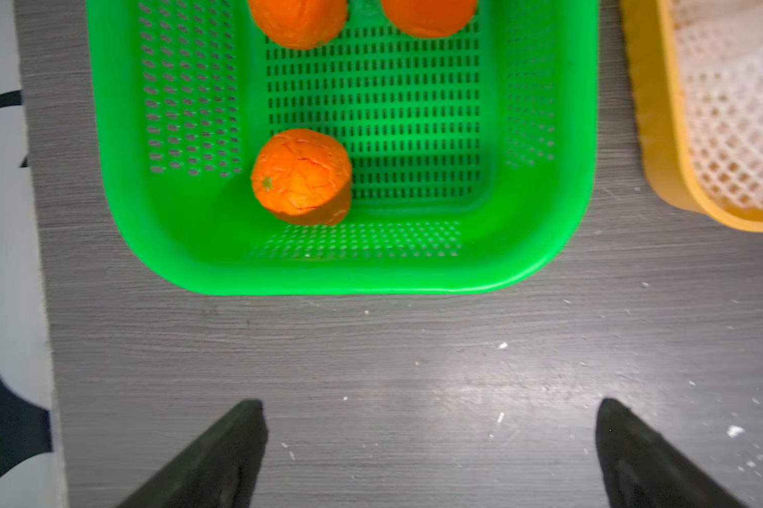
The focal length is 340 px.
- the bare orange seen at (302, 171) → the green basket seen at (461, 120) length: 125 mm
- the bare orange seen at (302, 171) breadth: 64 mm
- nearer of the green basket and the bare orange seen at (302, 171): the bare orange
